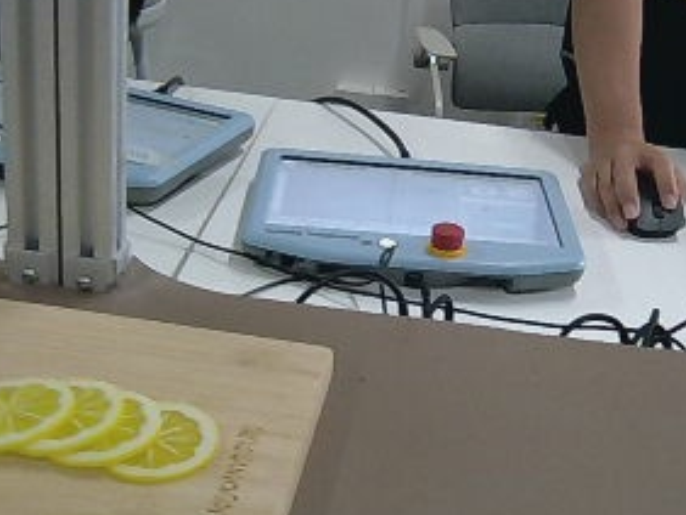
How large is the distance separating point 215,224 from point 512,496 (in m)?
0.541

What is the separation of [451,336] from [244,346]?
134 millimetres

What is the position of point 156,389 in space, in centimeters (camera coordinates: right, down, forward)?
(-9.2, 6.6, 56.9)

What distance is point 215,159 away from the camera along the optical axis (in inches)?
45.16

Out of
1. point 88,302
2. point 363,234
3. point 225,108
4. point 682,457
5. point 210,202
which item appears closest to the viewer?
point 682,457

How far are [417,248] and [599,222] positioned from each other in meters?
0.254

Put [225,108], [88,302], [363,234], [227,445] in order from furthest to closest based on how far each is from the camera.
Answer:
[225,108], [363,234], [88,302], [227,445]

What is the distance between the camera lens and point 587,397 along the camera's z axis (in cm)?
62.7

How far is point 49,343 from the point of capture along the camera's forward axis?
23.60 inches

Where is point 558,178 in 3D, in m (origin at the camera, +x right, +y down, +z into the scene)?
(0.231, -0.085, 1.192)

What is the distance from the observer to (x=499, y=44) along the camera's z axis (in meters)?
2.221

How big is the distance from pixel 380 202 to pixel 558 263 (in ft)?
0.597

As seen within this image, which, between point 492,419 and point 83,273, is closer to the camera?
point 492,419

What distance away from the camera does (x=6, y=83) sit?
62.7 cm

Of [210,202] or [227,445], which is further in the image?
[210,202]

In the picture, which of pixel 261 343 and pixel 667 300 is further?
pixel 667 300

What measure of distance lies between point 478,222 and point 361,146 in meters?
0.242

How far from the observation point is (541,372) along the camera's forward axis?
647 mm

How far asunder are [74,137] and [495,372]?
27.0 cm

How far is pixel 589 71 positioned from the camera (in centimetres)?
125.3

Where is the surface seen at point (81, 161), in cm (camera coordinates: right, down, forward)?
(-14.5, -5.3, 64.0)

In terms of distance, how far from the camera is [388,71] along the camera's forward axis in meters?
2.567

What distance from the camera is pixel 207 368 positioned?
0.592 m
